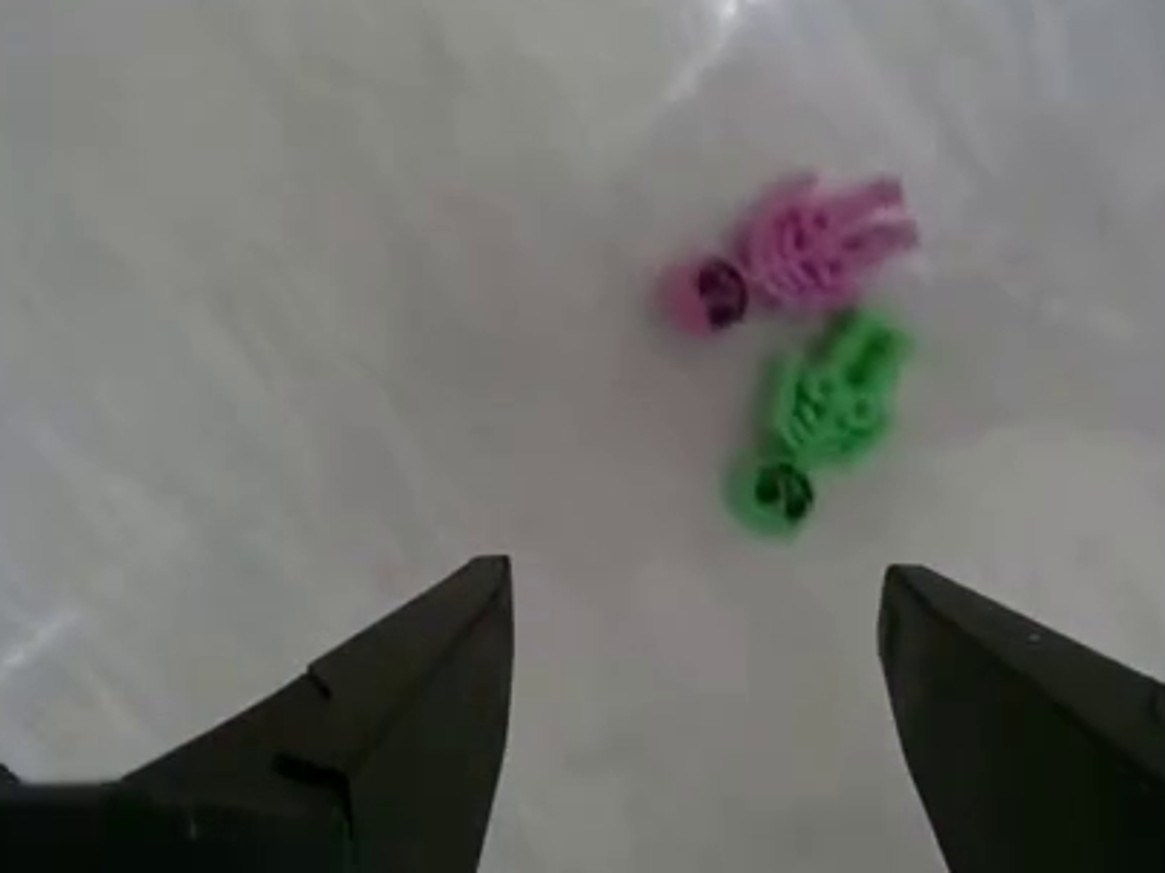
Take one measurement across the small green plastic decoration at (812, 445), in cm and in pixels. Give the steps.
Physical span: about 3.7 cm
Endpoints: (776, 537), (864, 314)
Apparent span = sqrt((864 - 776)^2 + (537 - 314)^2) = 240 px
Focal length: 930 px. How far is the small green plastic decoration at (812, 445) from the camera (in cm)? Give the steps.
Distance = focal length * physical span / apparent span = 930 * 3.7 / 240 = 14.3 cm
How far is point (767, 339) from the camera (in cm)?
14.4
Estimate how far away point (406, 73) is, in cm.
13.6
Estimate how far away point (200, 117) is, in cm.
13.6
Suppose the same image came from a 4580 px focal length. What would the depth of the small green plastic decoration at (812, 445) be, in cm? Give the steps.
Distance = focal length * physical span / apparent span = 4580 * 3.7 / 240 = 70.6 cm
